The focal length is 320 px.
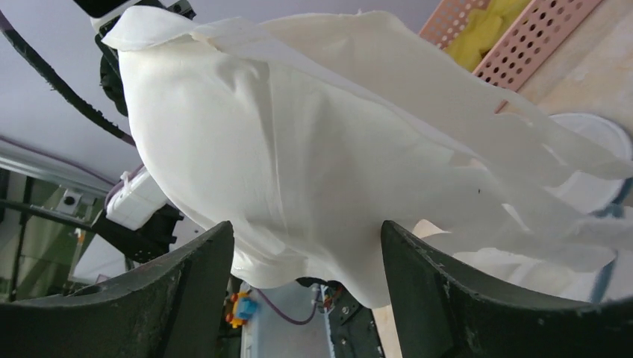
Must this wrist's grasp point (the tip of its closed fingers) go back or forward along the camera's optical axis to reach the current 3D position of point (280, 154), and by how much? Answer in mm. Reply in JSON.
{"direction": "back", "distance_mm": 19}

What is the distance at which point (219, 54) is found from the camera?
0.384ft

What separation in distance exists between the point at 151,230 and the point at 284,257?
0.44 metres

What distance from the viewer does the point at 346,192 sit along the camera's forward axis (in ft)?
0.46

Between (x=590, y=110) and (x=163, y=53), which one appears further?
(x=590, y=110)

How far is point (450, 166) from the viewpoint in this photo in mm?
138

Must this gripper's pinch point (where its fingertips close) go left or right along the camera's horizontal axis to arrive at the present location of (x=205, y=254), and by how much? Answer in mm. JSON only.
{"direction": "left", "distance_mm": 32}

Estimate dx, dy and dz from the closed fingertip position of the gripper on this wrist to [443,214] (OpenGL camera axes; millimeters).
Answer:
(63, 5, -1)

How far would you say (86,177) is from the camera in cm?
82.9

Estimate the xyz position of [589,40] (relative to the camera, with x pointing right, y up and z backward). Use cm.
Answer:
(32.8, 16.9, -38.4)

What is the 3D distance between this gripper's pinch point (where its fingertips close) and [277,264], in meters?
0.03

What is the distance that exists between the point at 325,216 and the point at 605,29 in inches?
17.71

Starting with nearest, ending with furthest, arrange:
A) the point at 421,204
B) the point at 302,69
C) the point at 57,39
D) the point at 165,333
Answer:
the point at 165,333 → the point at 302,69 → the point at 421,204 → the point at 57,39

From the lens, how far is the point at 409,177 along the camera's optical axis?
14.0cm

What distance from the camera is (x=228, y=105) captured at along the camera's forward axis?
12.7 centimetres

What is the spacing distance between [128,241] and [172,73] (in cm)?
45.6

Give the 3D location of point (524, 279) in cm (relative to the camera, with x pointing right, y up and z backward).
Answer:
(23.0, -10.8, -35.3)

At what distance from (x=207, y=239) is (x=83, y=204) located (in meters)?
0.92

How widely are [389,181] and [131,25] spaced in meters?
0.13

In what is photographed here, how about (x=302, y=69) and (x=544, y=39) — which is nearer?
(x=302, y=69)

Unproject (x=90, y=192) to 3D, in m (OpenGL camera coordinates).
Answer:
(-0.594, -0.028, -0.839)

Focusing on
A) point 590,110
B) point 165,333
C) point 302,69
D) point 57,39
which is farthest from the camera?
point 57,39

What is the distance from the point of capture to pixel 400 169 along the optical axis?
0.14 meters

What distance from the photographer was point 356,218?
14.6 centimetres

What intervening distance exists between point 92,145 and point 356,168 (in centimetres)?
86.5

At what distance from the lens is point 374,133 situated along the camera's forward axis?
130mm
